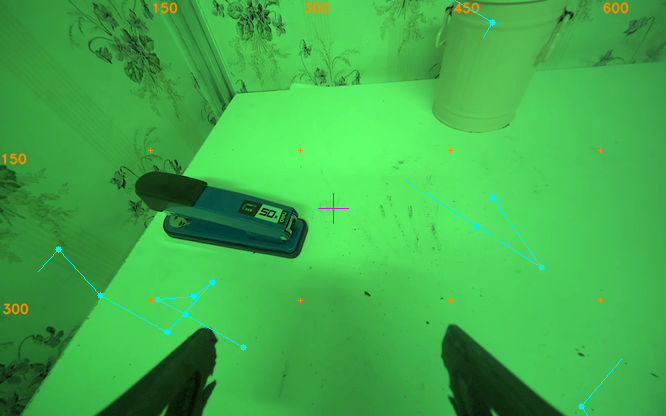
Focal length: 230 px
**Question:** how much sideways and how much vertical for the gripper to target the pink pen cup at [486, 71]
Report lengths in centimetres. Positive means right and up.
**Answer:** (+15.3, +9.4)

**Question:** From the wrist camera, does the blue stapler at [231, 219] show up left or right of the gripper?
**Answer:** left

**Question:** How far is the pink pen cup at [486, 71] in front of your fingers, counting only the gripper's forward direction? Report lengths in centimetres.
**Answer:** 19.4

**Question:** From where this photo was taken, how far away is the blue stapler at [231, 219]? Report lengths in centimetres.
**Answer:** 19.6

